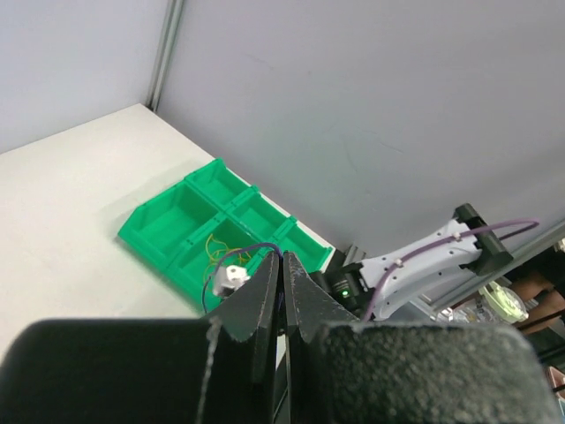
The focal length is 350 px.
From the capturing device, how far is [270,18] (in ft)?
2.56

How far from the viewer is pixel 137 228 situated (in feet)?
2.31

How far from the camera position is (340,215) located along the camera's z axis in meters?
0.98

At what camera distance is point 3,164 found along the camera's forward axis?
2.214ft

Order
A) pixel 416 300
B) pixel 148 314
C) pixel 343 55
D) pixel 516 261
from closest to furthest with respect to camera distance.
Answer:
pixel 148 314 < pixel 343 55 < pixel 516 261 < pixel 416 300

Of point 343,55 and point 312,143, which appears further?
point 312,143

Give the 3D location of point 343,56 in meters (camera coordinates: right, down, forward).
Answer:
(0.130, -0.355, 0.760)

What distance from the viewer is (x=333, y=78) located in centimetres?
79.4

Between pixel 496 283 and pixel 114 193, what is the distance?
1.04 metres

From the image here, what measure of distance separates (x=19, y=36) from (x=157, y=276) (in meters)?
0.47

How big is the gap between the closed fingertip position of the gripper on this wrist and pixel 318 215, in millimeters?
869

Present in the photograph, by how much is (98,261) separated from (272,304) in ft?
2.13

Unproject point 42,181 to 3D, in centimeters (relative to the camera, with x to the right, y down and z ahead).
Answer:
(-49.0, -7.3, 69.3)

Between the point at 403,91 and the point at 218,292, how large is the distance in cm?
57.6

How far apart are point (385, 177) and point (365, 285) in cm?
41.5

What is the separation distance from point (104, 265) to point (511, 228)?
34.71 inches

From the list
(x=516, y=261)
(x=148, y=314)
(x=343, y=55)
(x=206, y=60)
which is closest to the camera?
(x=148, y=314)

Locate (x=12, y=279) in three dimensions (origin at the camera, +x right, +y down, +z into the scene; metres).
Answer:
(-0.444, 0.101, 0.559)

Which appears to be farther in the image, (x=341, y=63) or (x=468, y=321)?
(x=468, y=321)

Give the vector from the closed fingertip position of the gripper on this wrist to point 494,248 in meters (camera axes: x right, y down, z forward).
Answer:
(0.307, 0.028, 0.349)

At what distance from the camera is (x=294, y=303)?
89 millimetres

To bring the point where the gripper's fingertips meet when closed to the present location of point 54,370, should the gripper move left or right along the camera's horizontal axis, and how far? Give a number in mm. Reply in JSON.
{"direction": "left", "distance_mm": 19}

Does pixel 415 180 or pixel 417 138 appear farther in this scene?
pixel 415 180

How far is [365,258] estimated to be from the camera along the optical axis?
100.9 cm

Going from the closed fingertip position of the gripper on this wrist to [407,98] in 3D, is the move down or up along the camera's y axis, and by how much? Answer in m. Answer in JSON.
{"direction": "up", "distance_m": 0.276}

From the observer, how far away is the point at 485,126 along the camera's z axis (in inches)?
28.24

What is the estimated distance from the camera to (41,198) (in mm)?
670
